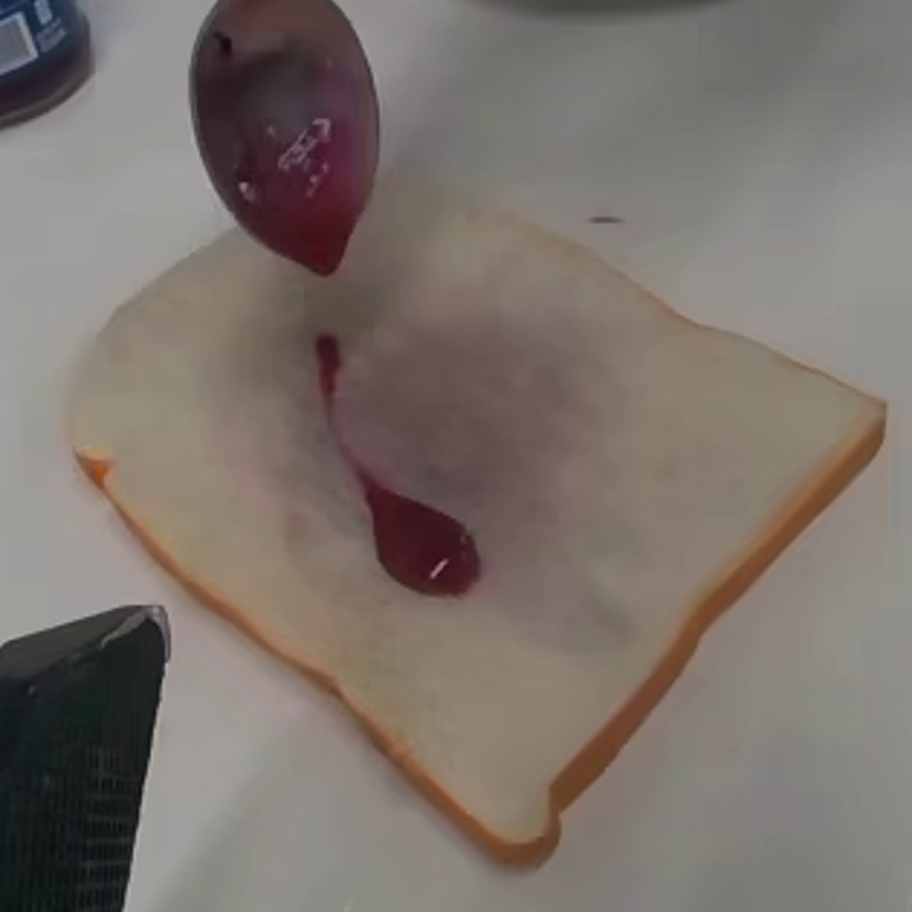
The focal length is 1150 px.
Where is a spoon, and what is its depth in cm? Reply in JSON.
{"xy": [288, 128], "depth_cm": 17.1}
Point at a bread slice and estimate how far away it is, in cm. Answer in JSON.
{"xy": [525, 464], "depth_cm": 20.9}
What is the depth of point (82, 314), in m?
0.252
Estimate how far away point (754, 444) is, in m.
0.209
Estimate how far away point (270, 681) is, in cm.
19.5
